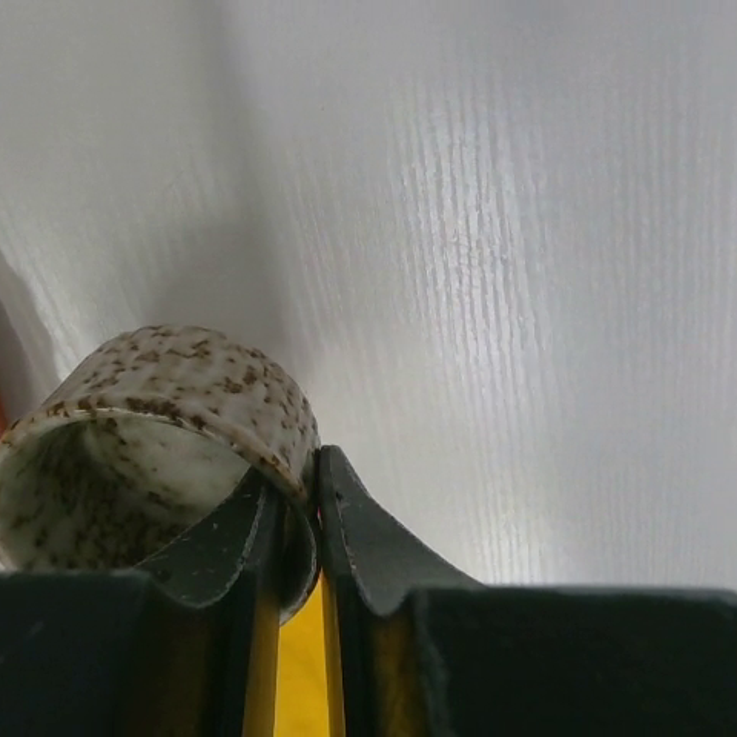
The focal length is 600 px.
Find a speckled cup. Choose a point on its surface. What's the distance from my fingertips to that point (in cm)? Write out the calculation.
Where the fingertips would meet: at (302, 455), depth ≈ 14.9 cm
Speckled cup: at (97, 433), depth ≈ 15.2 cm
Forward = object depth - fingertip depth = 15.2 - 14.9 = 0.3 cm
Right of the fingertips ≈ -5.2 cm
Down from the fingertips ≈ -0.5 cm
Distance = sqrt(forward^2 + right^2 + down^2) = sqrt(0.3^2 + (-5.2)^2 + (-0.5)^2) = 5.2 cm
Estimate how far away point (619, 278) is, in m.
0.170
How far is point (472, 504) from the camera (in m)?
0.206
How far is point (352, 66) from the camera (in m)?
0.143
